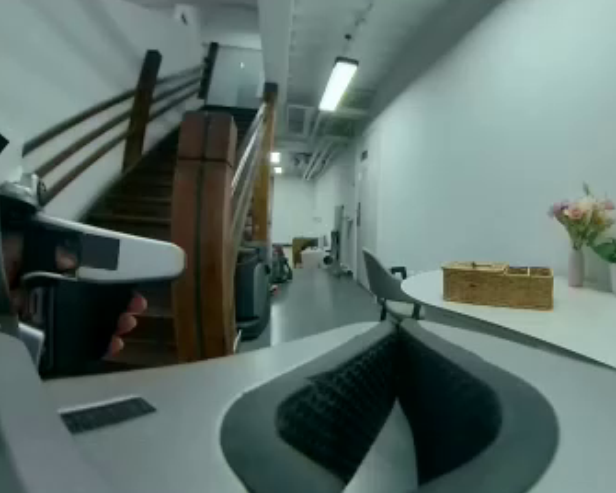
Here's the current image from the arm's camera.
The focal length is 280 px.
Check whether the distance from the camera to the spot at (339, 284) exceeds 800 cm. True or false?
false

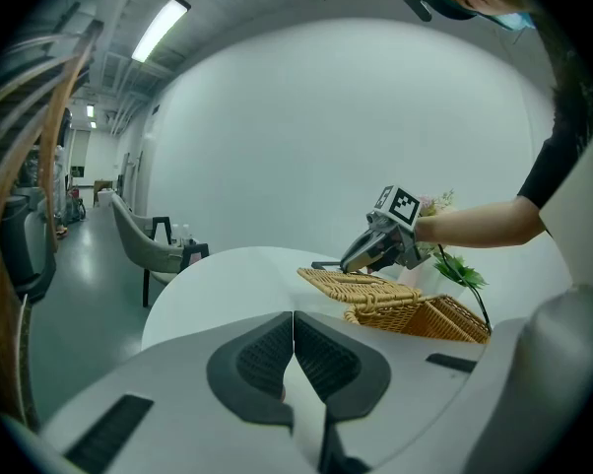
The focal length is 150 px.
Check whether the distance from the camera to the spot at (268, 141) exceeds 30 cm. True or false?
true

